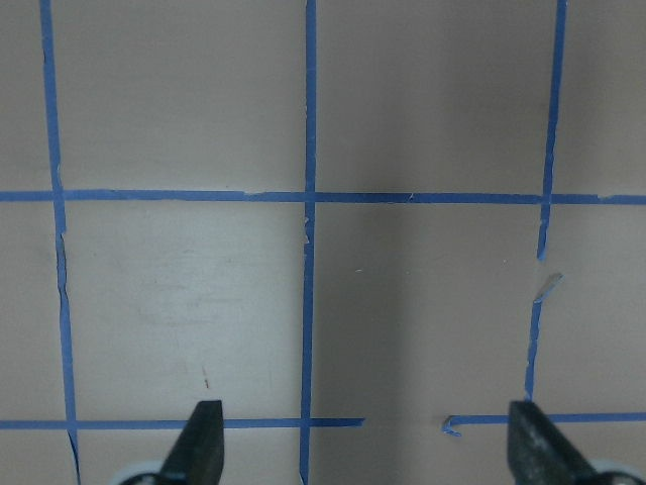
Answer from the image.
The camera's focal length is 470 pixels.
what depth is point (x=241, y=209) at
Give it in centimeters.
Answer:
About 46.3 cm from the camera.
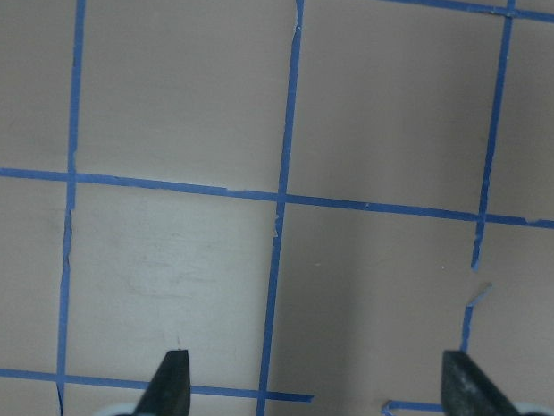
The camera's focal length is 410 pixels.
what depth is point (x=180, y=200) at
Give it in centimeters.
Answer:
About 49.4 cm from the camera.
